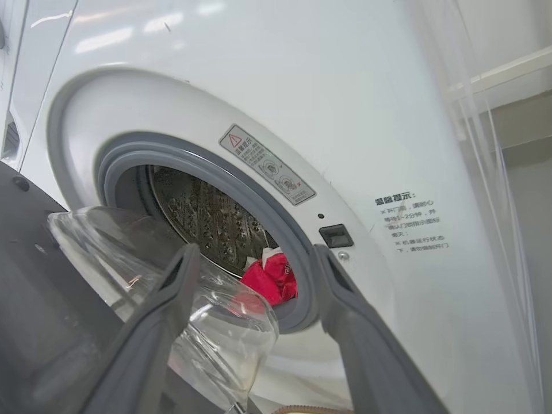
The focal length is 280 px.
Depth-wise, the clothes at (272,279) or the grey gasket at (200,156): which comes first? the grey gasket
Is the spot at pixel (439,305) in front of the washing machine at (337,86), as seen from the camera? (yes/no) no
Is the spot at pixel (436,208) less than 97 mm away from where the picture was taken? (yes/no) no
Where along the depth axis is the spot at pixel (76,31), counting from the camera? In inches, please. 7.6 in
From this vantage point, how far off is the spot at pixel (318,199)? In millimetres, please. 220 mm
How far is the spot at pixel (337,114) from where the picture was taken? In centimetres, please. 15.6 cm
